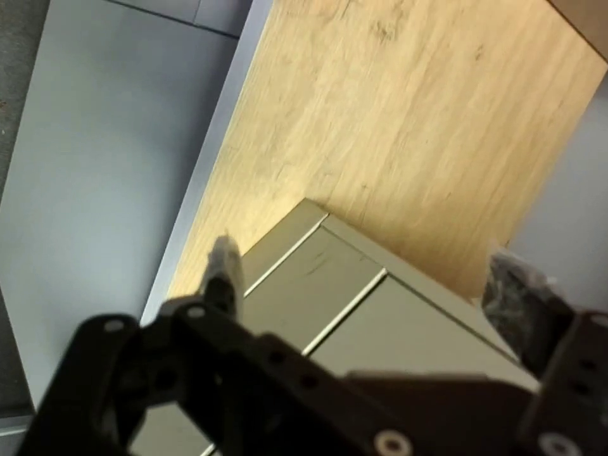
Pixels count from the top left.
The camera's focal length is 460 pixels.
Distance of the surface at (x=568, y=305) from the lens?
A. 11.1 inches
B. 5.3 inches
B. 5.3 inches
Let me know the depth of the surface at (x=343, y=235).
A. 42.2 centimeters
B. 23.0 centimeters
A. 42.2 centimeters
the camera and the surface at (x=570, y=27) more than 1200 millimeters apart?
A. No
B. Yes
A. No
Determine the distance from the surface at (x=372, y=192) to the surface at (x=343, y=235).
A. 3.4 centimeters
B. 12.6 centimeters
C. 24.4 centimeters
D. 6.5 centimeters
B. 12.6 centimeters
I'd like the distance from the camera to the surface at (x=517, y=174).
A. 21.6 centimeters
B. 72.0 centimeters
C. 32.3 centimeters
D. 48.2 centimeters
B. 72.0 centimeters
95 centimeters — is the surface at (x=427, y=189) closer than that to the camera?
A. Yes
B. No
A. Yes
